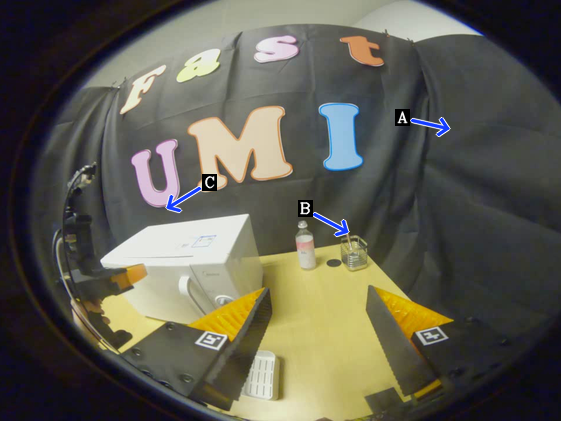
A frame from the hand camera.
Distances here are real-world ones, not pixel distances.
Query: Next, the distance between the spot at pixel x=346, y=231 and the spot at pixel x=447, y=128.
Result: 65.7 centimeters
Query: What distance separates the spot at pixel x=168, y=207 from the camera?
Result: 69.9 centimeters
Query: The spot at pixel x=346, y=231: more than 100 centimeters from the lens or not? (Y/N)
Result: N
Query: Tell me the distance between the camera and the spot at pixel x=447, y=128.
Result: 44.0 centimeters
